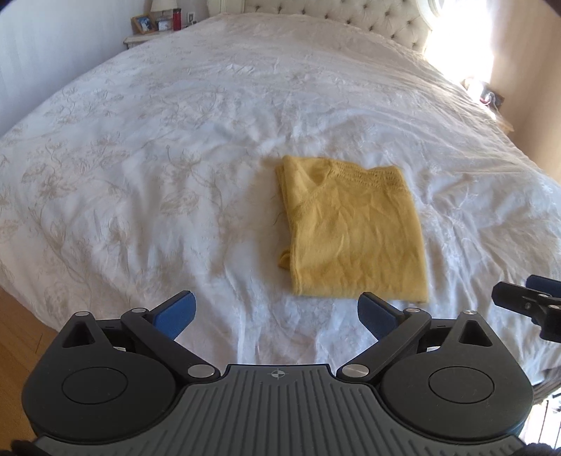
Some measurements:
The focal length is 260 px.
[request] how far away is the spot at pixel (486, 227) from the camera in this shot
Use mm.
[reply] approx. 409 mm
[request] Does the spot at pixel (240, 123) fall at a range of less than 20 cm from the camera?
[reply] no
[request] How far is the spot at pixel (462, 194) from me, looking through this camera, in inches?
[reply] approx. 17.8 in
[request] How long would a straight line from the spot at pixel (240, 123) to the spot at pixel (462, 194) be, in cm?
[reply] approx. 49.3 cm
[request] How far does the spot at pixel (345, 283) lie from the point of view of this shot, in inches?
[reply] approx. 11.6 in
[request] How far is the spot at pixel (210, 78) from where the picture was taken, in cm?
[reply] approx. 61.3 cm
